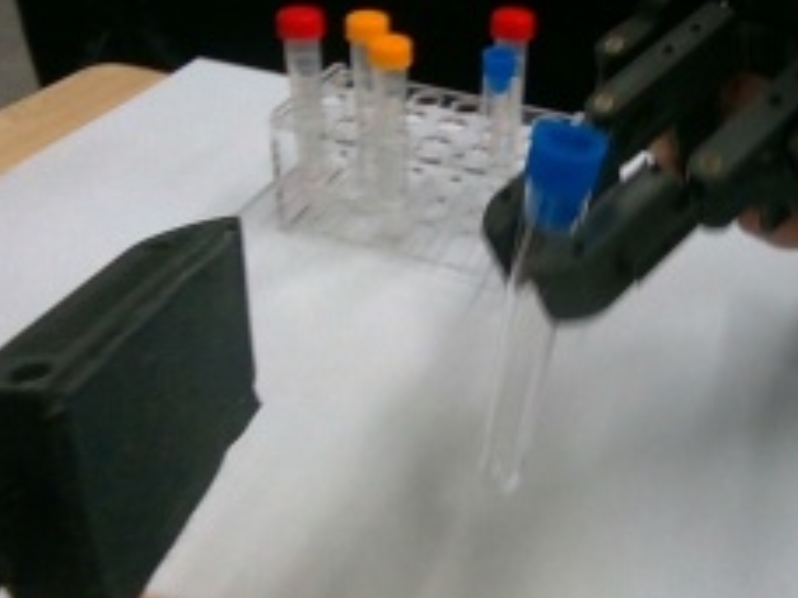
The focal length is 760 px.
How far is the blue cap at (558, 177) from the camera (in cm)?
16.6
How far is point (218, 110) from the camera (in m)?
0.55
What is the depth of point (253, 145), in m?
0.51
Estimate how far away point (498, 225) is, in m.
0.18
